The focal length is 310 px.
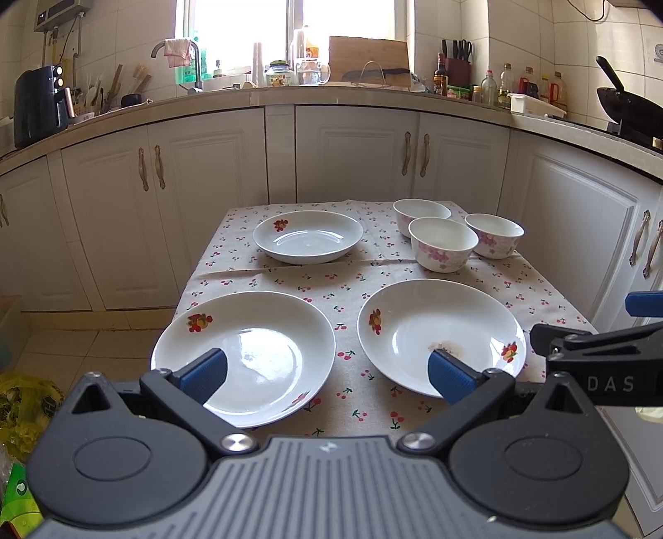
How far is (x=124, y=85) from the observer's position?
967 mm

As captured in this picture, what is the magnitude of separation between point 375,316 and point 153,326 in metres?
1.09

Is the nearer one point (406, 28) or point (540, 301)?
point (540, 301)

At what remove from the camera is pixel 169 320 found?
43.25 inches

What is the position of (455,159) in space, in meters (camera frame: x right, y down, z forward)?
(0.425, -0.400, 0.917)

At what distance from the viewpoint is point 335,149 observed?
34.20 inches

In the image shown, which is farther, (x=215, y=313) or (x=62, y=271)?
(x=62, y=271)

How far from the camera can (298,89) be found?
717 mm

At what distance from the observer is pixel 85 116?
81.8 centimetres

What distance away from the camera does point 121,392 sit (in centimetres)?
7.7

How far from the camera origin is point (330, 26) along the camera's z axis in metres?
1.08

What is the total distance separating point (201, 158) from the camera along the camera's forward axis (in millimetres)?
820

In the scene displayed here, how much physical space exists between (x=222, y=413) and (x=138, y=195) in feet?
2.90

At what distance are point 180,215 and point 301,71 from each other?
59.1cm

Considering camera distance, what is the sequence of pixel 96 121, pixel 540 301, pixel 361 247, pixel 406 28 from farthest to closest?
pixel 406 28 > pixel 96 121 > pixel 361 247 > pixel 540 301

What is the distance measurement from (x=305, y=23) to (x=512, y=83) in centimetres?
96.0

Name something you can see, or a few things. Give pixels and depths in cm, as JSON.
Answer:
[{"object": "cluttered counter", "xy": [373, 89], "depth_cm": 73.8}]

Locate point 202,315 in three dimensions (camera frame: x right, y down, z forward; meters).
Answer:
(-0.142, 0.042, 0.328)
